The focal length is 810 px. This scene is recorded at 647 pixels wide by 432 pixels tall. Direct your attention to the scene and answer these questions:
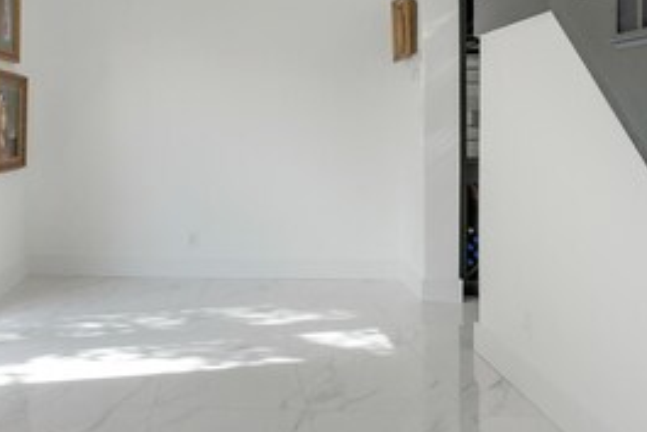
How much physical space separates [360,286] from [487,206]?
2071 mm

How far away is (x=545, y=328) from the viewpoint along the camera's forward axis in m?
3.72

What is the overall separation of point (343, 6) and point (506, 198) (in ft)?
8.89

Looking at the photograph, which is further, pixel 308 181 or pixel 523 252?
pixel 308 181

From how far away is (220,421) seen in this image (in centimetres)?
340

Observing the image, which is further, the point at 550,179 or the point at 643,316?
the point at 550,179

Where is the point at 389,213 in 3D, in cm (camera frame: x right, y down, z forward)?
(46, -4, 643)

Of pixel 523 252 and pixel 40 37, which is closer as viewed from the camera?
pixel 523 252

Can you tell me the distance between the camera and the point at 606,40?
8.75 ft

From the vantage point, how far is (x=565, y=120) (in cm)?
337

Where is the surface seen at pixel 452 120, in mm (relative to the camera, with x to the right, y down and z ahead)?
(835, -657, 5722)

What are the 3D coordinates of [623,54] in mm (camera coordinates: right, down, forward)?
(846, -480, 2554)

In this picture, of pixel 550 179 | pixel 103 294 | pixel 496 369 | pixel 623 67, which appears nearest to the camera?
pixel 623 67

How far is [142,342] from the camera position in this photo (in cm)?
448

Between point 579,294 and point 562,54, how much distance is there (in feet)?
2.98

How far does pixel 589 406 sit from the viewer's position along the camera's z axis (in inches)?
132

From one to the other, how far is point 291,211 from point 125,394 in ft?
9.48

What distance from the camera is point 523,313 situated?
3.94m

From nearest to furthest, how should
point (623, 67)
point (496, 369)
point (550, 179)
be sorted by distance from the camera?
point (623, 67)
point (550, 179)
point (496, 369)

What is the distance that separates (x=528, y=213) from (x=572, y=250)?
0.42m

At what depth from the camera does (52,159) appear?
605cm

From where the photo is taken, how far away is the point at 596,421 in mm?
3286

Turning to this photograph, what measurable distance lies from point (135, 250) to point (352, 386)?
111 inches
